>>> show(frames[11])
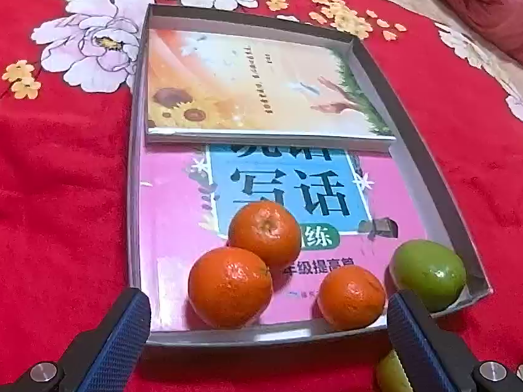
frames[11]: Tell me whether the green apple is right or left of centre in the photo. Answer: Right
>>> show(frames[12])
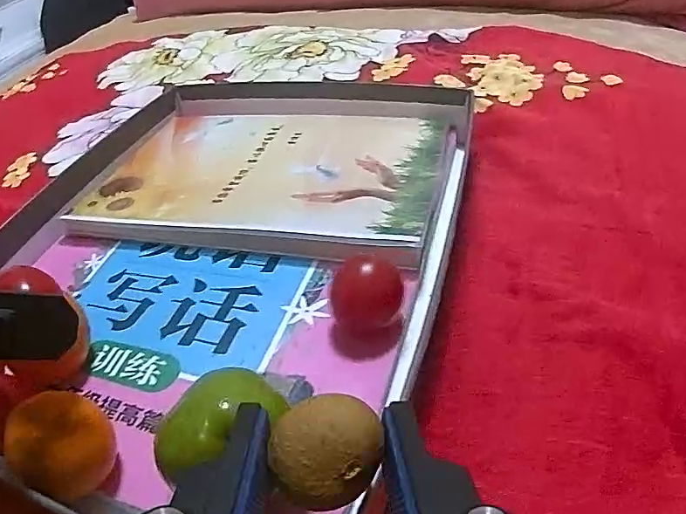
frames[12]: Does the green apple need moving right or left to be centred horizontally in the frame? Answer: Right
